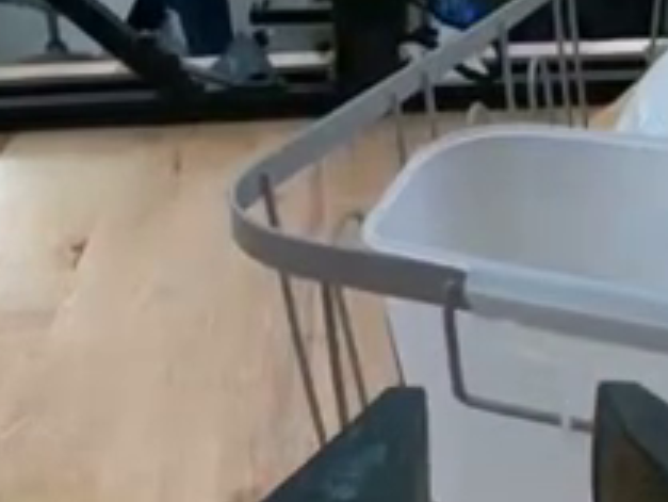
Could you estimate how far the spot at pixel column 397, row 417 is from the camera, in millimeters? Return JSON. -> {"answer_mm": 99}
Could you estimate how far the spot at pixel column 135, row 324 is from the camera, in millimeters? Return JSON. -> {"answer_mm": 474}
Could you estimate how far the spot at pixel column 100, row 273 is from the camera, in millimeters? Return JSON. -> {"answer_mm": 522}
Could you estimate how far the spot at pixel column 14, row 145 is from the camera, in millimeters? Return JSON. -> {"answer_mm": 696}
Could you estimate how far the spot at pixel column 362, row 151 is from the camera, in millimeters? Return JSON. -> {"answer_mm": 663}
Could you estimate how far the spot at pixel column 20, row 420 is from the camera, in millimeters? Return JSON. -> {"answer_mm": 409}
